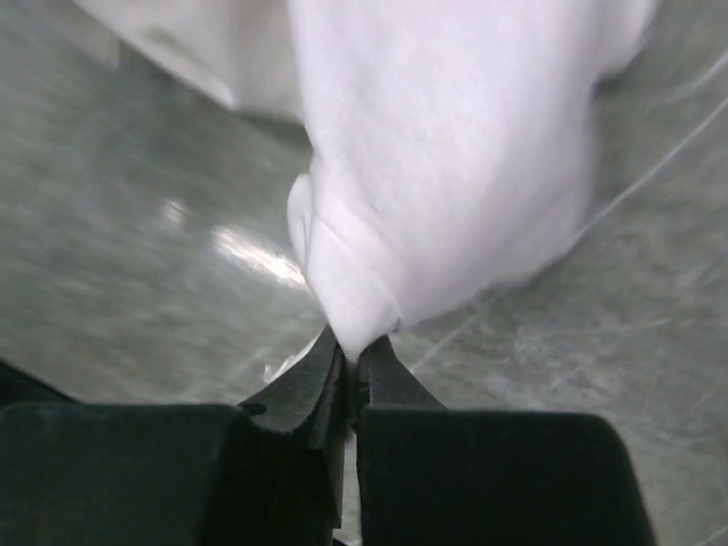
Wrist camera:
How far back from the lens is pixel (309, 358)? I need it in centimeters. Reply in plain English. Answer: It's roughly 10.3 cm from the lens.
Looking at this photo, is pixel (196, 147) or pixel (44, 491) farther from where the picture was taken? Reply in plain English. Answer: Pixel (196, 147) is farther.
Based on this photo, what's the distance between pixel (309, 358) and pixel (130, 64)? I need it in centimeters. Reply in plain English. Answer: Close to 31.0 cm.
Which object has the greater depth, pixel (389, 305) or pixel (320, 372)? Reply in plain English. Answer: Pixel (389, 305) sits farther back.
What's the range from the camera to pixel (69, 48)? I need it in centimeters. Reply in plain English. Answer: It's 31.7 cm away.
